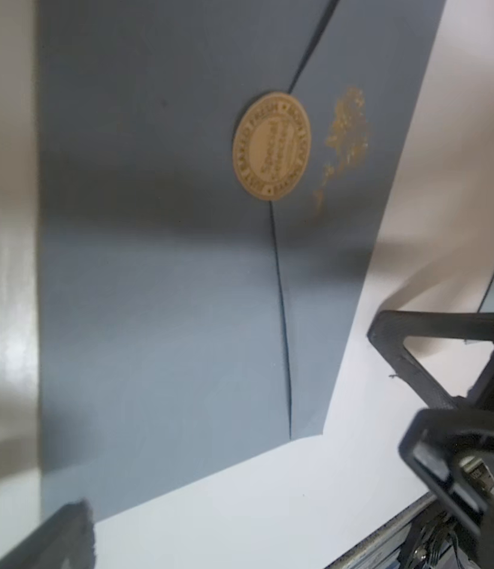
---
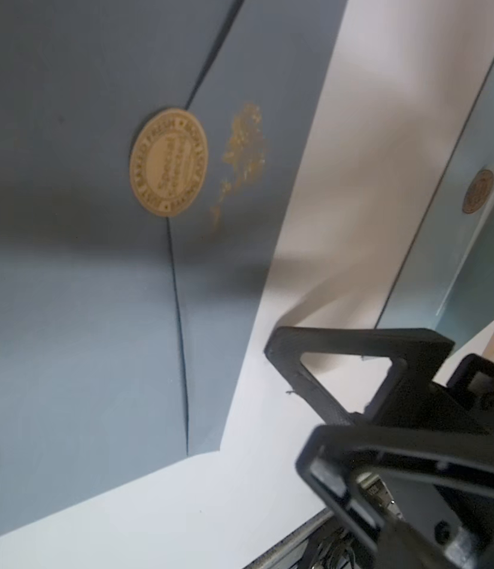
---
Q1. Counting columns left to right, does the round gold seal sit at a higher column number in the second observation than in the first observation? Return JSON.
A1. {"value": "no"}

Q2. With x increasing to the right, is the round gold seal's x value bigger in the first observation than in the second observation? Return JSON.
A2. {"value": "yes"}

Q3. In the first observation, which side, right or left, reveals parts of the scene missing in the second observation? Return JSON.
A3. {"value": "left"}

